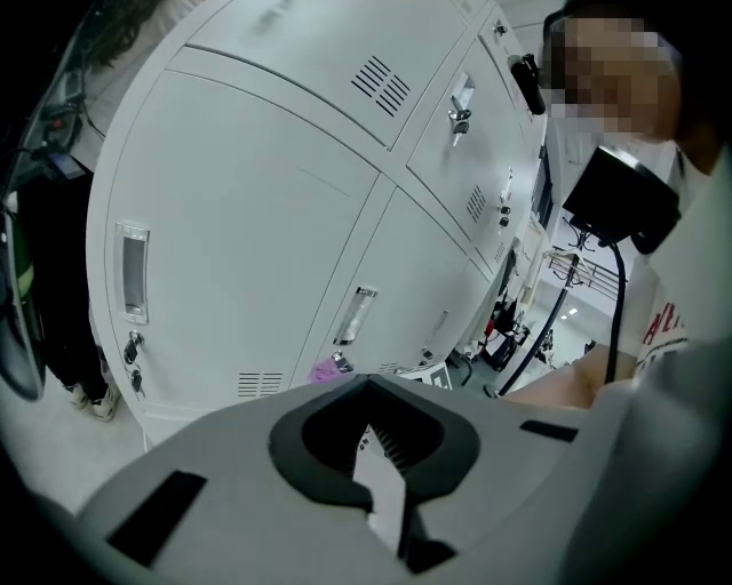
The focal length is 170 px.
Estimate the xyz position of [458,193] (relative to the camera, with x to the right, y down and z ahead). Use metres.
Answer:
(0.168, -0.181, 0.270)

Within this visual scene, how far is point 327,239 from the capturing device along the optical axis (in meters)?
0.191

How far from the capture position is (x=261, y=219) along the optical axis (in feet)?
0.476

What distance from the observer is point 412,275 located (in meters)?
0.300

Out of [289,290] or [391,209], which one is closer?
[289,290]

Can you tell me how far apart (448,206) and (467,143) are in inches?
5.12

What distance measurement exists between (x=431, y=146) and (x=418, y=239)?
5.71 inches

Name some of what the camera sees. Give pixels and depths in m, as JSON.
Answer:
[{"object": "locker doors", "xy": [264, 230], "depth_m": 0.151}, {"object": "cloth", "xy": [333, 369], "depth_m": 0.273}]

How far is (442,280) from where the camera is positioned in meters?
0.361

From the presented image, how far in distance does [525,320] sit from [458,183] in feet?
20.313

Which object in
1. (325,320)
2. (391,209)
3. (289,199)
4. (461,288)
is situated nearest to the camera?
(289,199)

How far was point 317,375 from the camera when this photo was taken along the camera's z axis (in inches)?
10.67

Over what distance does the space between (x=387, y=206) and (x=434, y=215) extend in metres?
0.101

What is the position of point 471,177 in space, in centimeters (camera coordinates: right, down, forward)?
(20.7, -22.6, 27.2)

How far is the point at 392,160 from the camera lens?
0.185 metres

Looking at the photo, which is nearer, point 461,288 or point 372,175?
point 372,175

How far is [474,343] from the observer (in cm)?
113.7

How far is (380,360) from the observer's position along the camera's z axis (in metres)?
0.376
